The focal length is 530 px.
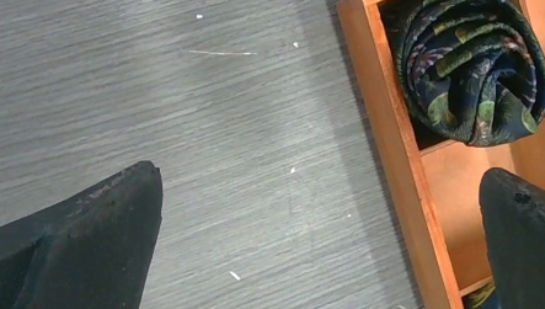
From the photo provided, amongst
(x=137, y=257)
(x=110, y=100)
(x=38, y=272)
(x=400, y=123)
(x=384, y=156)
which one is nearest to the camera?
(x=38, y=272)

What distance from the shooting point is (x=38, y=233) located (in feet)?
0.323

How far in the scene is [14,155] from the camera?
0.289 metres

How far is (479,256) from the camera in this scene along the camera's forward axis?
0.316m

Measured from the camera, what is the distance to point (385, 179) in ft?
1.065

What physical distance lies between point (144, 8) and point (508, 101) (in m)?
0.194

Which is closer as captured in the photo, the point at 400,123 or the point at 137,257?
the point at 137,257

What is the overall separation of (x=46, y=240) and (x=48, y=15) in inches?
8.54

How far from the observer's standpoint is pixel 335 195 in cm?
32.1

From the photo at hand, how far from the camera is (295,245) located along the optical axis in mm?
322

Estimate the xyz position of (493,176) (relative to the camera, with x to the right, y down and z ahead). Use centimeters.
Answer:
(5.7, 0.6, 13.3)

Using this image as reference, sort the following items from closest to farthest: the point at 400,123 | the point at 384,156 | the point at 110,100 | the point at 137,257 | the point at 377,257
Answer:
the point at 137,257 → the point at 400,123 → the point at 110,100 → the point at 384,156 → the point at 377,257

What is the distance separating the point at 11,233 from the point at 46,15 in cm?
21.1

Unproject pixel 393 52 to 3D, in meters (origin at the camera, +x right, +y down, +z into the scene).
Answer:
(0.062, -0.052, 0.265)

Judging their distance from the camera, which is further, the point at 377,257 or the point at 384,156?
the point at 377,257

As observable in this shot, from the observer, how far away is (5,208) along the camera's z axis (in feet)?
0.961

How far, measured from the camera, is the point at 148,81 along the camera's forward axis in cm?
29.3

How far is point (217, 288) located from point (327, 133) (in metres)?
0.110

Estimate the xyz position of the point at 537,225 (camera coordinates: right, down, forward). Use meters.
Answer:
(0.053, 0.014, 0.104)

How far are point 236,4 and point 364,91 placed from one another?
8.8 centimetres

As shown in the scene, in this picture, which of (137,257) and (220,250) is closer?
(137,257)

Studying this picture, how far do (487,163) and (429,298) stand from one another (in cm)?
9.2

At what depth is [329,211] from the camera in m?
0.322
